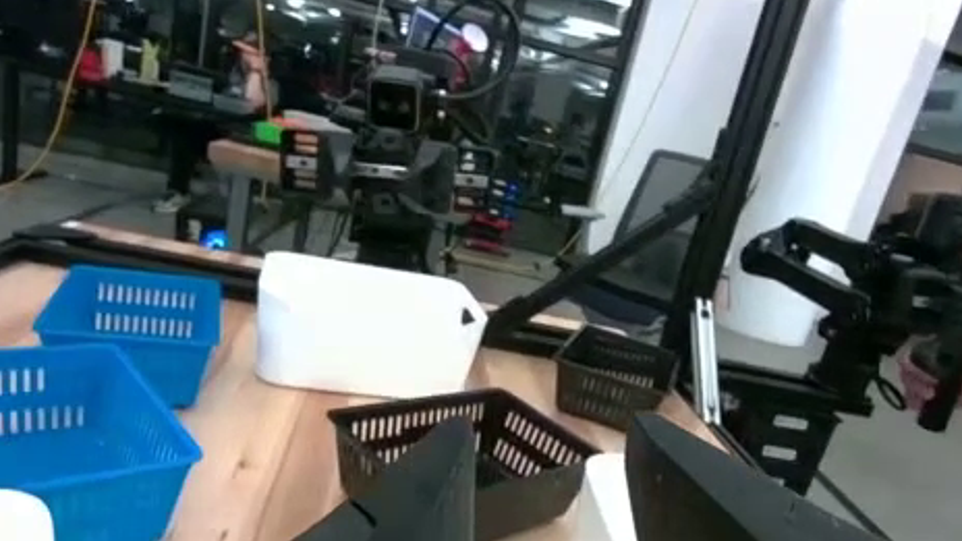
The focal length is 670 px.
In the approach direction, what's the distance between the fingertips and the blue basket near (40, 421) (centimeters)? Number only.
26.8

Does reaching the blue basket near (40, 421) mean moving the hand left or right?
left

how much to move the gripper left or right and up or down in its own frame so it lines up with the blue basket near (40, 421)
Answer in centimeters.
left 28.7 and down 13.9

